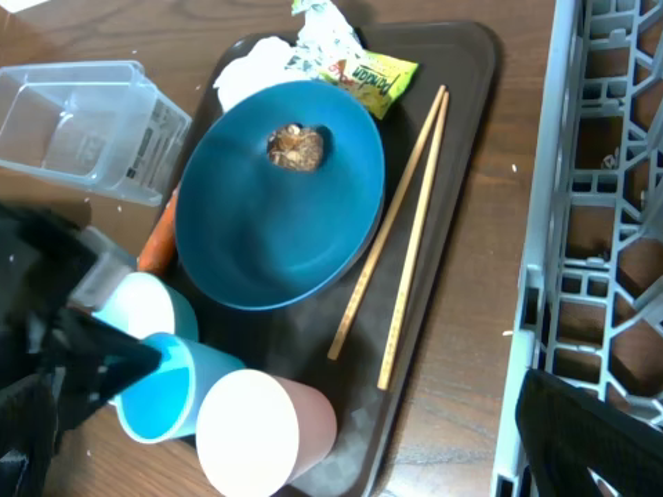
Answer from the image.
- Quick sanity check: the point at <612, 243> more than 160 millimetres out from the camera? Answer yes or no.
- Yes.
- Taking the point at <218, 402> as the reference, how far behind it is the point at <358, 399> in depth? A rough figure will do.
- Just about 46 millimetres.
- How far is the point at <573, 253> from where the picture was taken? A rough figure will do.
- The camera is 302 millimetres from the point at <573, 253>.
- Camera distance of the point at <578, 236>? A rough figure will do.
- Close to 304 millimetres.
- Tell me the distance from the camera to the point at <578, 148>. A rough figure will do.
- It's 319 millimetres away.
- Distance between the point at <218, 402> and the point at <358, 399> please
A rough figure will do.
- Somewhere around 105 millimetres.
